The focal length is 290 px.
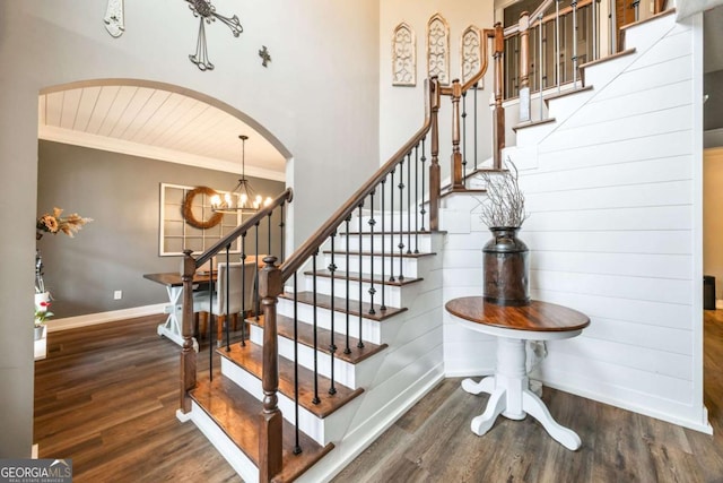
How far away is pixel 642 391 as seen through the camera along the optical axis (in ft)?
6.03

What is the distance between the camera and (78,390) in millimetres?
2197

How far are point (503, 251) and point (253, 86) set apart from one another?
2.29 m

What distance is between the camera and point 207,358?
2.80 m

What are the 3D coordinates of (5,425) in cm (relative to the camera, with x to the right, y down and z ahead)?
(-173, 90, 141)

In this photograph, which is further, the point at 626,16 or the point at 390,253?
the point at 626,16

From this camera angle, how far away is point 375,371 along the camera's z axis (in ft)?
5.48

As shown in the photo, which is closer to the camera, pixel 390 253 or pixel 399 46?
pixel 390 253

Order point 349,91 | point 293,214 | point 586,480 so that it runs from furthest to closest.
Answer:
point 349,91
point 293,214
point 586,480

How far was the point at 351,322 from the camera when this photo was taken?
187 centimetres

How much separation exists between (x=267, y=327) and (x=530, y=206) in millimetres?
2033

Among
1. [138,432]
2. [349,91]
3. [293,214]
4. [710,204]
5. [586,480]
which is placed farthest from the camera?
[710,204]

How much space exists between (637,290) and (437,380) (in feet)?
4.73

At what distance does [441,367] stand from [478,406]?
0.40 metres

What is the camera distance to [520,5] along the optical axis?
14.4 ft

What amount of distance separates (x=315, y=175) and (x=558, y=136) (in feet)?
6.54

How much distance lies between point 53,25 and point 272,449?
95.8 inches

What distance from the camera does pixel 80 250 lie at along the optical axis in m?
3.81

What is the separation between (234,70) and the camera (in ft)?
7.41

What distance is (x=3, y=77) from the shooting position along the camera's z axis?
1411 mm

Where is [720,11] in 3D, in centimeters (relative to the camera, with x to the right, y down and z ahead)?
(199, -127, 161)

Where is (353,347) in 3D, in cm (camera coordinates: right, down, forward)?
(-5, 62, 169)

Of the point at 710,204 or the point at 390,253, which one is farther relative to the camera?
the point at 710,204
